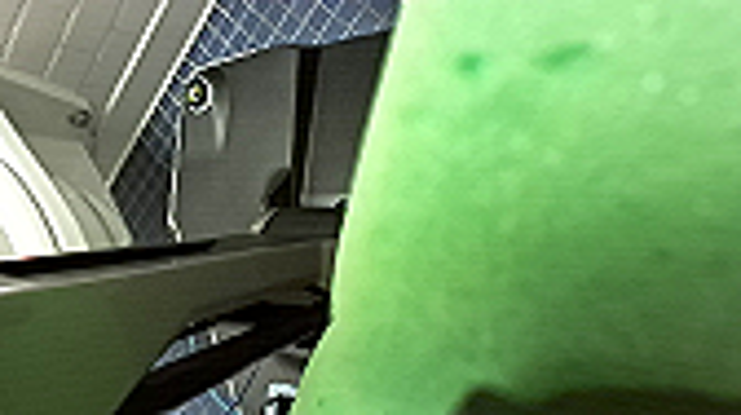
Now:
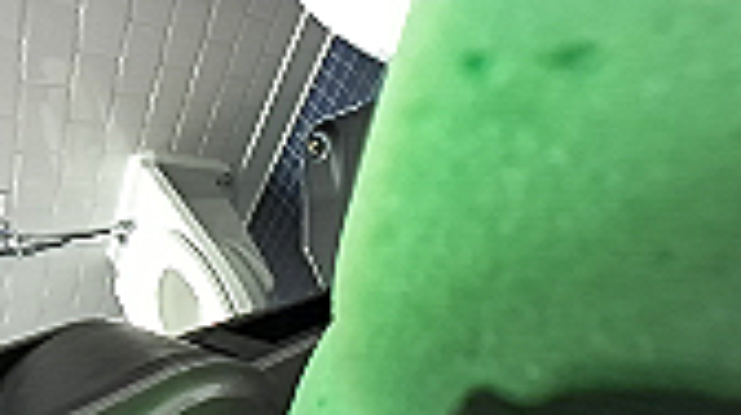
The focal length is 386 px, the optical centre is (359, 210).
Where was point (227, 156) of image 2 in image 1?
[86, 89]
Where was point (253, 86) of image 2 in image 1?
[127, 2]
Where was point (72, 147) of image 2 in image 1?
out of view
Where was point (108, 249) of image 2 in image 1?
out of view
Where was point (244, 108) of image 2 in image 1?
[116, 28]
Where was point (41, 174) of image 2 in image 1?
out of view
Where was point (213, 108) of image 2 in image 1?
[69, 17]
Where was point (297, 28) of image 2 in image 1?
out of view
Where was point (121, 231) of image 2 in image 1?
out of view
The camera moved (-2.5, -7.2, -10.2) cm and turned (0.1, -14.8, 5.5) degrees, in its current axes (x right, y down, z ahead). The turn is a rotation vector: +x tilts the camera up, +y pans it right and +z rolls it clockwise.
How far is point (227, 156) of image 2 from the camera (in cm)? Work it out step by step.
Same point in image 1: (86, 89)
Lens distortion: small
With the camera's turn undone = (86, 89) rotated by (-0.1, 14.8, -5.5) degrees = (206, 124)
Shift in y = 124 - 156 = -32 px
Pixels from centre = 124 - 210 = -86 px
Depth = (focal length × move down - pixels from centre × move ahead) / shift = (386 × (-7.2) - (-86) × (-10.2)) / (-32) = (-2779.2 - 877.2) / (-32) = -3656.4 / (-32) = 114.3 cm
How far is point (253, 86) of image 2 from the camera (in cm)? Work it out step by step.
Same point in image 1: (127, 2)
Lens distortion: small
With the camera's turn undone = (127, 2) rotated by (-0.1, 14.8, -5.5) degrees = (231, 42)
Shift in y = 42 - 86 = -44 px
Pixels from centre = 42 - 210 = -168 px
Depth = (focal length × move down - pixels from centre × move ahead) / shift = (386 × (-7.2) - (-168) × (-10.2)) / (-44) = (-2779.2 - 1713.6) / (-44) = -4492.8 / (-44) = 102.1 cm
